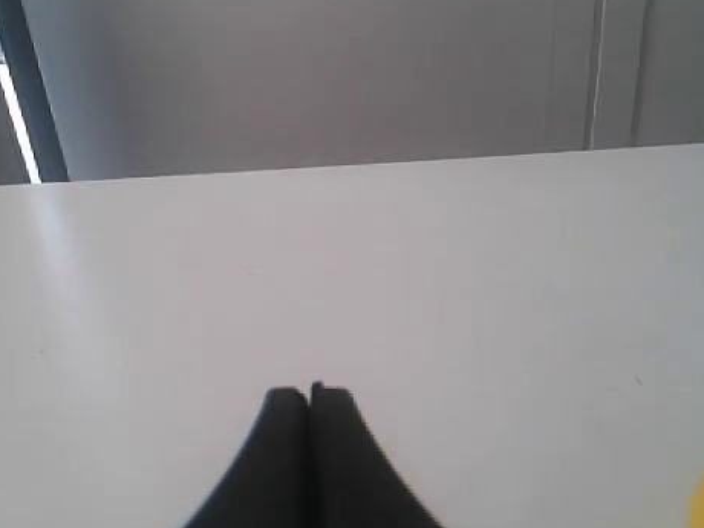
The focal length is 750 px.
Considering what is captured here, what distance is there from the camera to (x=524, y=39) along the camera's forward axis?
0.98 m

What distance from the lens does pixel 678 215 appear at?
0.61 m

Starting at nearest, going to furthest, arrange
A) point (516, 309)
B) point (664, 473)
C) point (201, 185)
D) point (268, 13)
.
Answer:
point (664, 473)
point (516, 309)
point (201, 185)
point (268, 13)

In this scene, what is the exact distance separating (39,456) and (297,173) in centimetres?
42.2

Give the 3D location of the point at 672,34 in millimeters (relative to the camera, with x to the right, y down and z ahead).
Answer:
(404, -292, 987)

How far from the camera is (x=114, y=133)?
3.335 feet

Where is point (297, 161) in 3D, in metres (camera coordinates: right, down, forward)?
(-0.076, -0.143, 1.043)

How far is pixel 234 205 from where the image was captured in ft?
2.25

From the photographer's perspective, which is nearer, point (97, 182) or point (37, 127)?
point (97, 182)

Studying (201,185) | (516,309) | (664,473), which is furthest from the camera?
(201,185)

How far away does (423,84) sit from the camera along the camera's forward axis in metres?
1.00

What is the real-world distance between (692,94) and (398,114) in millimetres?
381

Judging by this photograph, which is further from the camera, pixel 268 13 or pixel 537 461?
pixel 268 13

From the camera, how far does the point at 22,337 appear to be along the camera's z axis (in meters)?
0.50

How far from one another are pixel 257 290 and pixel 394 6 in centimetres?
55.6

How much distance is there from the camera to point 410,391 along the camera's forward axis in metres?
0.43

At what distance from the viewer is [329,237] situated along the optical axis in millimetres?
609

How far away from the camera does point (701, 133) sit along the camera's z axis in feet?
3.44

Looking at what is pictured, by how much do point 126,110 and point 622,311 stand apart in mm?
738

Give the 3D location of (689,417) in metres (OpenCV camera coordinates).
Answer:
(0.169, 0.077, 0.399)

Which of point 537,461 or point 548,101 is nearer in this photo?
point 537,461

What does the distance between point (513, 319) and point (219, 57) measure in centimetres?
63.5

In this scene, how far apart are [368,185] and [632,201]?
0.741 feet
